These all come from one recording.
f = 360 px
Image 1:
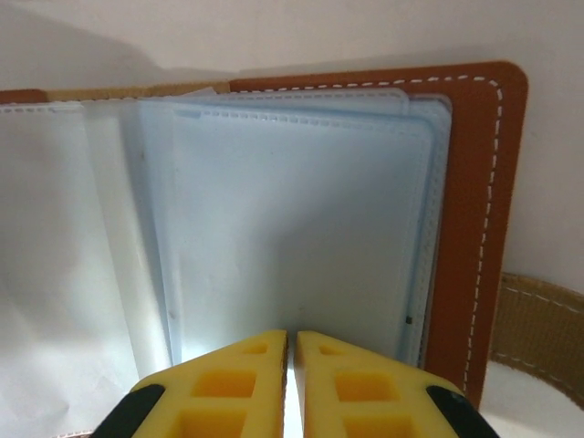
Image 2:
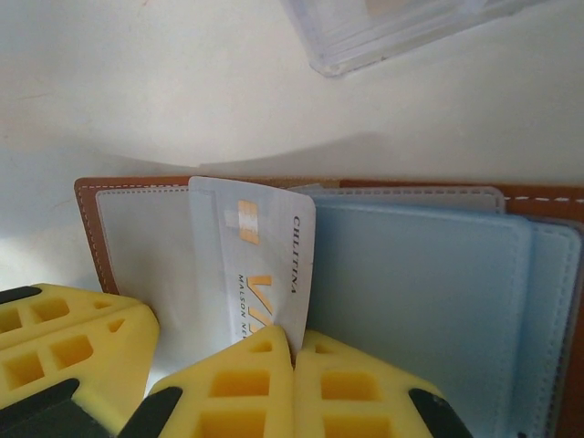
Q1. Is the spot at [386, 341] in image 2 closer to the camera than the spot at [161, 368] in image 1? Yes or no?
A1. yes

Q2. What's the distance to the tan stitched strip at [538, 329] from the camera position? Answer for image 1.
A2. approx. 72 millimetres

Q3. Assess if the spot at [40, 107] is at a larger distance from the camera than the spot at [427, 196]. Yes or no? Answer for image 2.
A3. yes

